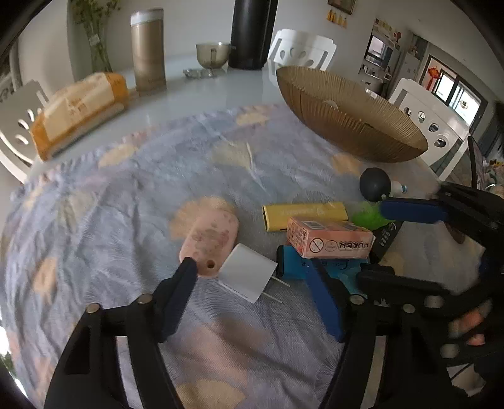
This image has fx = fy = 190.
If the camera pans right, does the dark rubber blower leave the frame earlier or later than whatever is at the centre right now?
later
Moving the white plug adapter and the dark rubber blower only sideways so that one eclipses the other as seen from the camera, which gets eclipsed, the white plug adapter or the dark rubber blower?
the dark rubber blower
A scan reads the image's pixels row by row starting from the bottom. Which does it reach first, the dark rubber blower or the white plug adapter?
the white plug adapter
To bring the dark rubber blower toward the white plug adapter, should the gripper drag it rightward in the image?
no
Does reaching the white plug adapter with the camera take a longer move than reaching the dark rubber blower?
no
